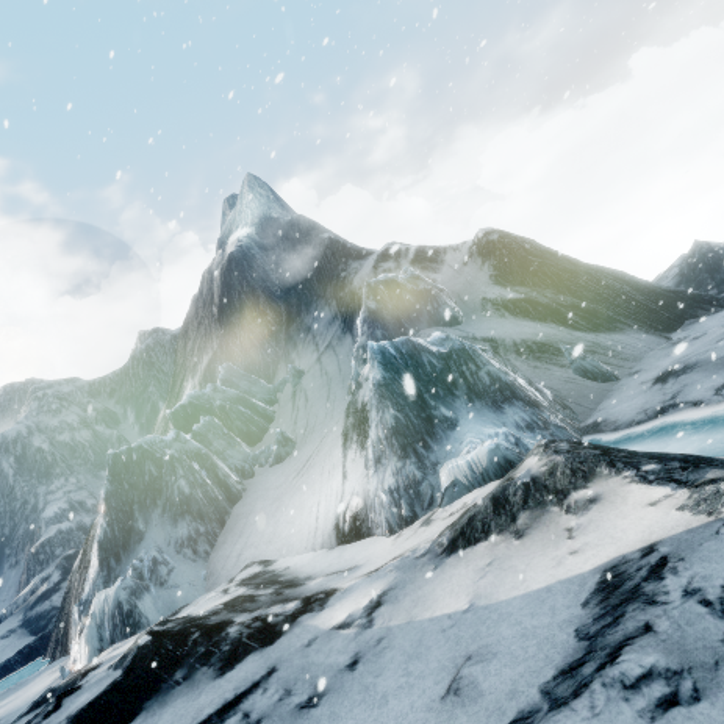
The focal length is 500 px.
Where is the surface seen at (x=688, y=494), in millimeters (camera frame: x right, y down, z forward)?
(4230, 1693, 7029)

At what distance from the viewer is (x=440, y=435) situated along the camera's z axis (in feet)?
55.8

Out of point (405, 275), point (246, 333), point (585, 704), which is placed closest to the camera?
point (585, 704)

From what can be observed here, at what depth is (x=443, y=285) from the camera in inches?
1259

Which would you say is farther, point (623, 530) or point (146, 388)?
point (146, 388)

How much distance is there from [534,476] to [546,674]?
16.3ft

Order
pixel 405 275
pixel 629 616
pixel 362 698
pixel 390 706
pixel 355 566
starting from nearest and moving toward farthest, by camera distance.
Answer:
pixel 629 616 → pixel 390 706 → pixel 362 698 → pixel 355 566 → pixel 405 275

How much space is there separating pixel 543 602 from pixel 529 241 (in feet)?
89.0

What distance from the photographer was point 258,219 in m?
51.7

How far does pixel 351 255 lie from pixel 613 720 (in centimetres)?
3885

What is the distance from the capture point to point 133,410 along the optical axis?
71486 millimetres

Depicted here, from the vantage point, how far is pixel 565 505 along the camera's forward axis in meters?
8.87

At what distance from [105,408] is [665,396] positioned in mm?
74225

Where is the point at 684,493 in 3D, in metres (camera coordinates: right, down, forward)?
(4.26, 1.71, 7.18)

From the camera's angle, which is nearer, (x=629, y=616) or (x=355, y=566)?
(x=629, y=616)

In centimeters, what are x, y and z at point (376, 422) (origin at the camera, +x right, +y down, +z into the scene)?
(45, 213, 1838)

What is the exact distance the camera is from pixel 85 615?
2005cm

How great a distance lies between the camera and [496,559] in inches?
346

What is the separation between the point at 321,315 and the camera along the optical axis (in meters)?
38.9

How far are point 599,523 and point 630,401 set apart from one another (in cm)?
997

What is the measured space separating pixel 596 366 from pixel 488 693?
687 inches

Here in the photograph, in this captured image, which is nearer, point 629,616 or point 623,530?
point 629,616

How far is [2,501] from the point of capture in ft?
185
